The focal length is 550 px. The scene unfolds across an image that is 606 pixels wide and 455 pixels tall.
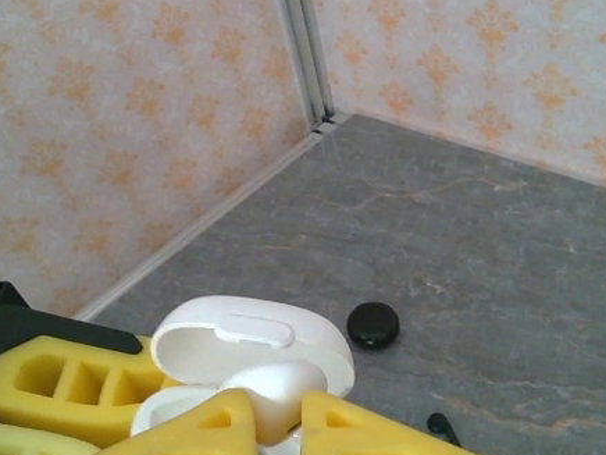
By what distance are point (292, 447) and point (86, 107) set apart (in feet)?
1.967

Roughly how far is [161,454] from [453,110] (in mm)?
692

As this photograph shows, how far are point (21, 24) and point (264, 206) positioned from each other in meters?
0.344

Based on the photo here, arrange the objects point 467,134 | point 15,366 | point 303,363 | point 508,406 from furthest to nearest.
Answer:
point 467,134 > point 508,406 > point 15,366 > point 303,363

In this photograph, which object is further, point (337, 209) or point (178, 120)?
point (178, 120)

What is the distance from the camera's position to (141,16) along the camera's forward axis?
62.6 centimetres

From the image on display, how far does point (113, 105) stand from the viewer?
0.643 m

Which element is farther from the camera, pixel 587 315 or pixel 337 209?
pixel 337 209

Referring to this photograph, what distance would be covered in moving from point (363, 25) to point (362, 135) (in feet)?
0.488

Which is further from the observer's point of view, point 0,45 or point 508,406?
point 0,45

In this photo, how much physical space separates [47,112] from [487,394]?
53.0cm

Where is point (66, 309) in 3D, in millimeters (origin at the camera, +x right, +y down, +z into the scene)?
(-311, 107, 700)

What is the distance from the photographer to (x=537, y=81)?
1.955 ft

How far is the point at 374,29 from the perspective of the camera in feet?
2.344

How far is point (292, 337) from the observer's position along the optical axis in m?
0.116

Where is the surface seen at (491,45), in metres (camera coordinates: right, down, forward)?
(0.210, -0.204, 0.609)

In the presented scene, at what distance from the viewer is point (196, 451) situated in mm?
71

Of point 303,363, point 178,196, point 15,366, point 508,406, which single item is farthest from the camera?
point 178,196

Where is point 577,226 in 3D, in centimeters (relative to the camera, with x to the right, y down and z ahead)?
(28.3, -0.2, 56.9)

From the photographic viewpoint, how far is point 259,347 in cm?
11.7

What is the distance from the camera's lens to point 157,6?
636mm

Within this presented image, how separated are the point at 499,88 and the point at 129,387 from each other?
23.76 inches

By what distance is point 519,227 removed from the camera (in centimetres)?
58.5
